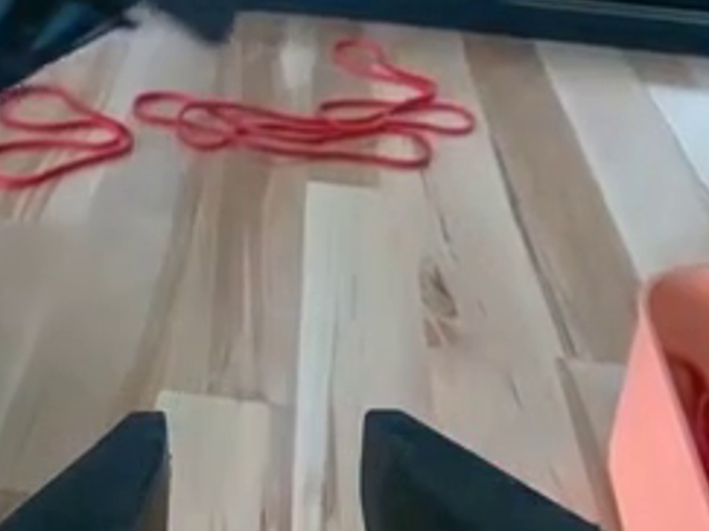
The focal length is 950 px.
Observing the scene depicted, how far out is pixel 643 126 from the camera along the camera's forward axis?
512 millimetres

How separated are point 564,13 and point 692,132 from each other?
4.82 inches

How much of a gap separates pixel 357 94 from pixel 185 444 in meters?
0.266

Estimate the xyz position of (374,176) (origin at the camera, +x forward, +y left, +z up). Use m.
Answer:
(0.429, -0.007, 0.039)

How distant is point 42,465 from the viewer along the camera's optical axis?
10.22 inches

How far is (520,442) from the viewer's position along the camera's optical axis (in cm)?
30.4

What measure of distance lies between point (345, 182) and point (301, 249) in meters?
0.058

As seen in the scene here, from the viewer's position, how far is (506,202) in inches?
16.77

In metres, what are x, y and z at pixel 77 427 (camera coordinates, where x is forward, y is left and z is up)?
(0.274, 0.083, -0.049)

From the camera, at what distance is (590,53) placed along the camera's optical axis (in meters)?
0.589

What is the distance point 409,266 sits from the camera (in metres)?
0.373

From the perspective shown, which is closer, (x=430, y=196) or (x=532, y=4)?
(x=430, y=196)

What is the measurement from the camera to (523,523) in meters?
0.079

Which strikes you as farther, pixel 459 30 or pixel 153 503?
pixel 459 30

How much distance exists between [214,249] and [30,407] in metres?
0.109

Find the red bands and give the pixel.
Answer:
[118,135]

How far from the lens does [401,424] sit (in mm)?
104

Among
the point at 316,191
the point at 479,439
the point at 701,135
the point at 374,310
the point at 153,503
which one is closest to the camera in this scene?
the point at 153,503
